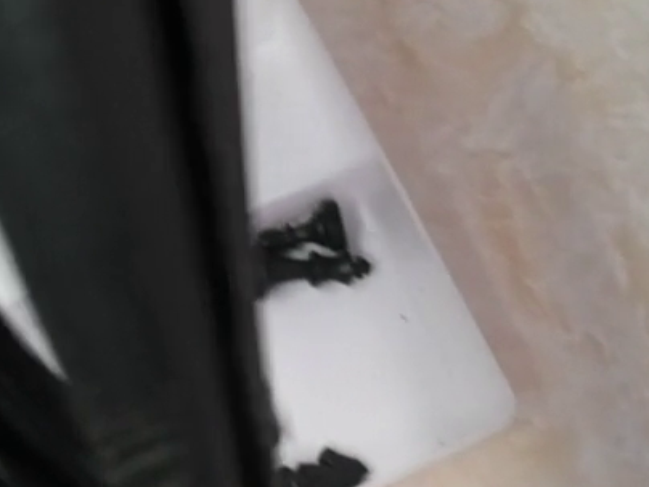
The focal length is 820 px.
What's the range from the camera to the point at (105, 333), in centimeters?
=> 5.5cm
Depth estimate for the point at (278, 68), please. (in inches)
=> 13.2in
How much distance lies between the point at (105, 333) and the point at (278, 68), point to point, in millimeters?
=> 290mm
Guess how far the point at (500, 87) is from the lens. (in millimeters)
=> 347mm
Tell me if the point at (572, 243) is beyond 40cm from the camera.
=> no
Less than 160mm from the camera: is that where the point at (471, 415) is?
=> no
